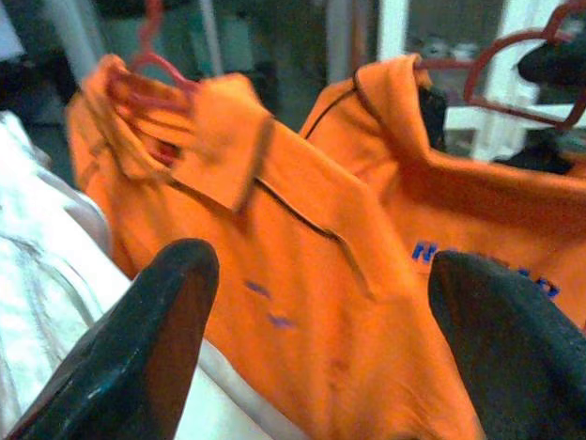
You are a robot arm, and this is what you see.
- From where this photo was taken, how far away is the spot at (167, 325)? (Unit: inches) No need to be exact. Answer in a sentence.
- The estimated depth of the spot at (167, 325) from the camera is 3 in.
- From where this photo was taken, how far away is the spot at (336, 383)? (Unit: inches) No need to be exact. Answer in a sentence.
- The estimated depth of the spot at (336, 383) from the camera is 10 in.
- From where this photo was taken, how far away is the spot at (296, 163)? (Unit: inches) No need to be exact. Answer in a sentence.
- The estimated depth of the spot at (296, 163) from the camera is 10 in.
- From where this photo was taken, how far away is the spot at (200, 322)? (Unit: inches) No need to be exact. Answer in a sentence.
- The estimated depth of the spot at (200, 322) from the camera is 4 in.
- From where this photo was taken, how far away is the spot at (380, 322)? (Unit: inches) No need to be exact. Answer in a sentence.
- The estimated depth of the spot at (380, 322) from the camera is 9 in.
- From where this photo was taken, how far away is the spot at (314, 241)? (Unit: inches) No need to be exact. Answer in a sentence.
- The estimated depth of the spot at (314, 241) from the camera is 10 in.
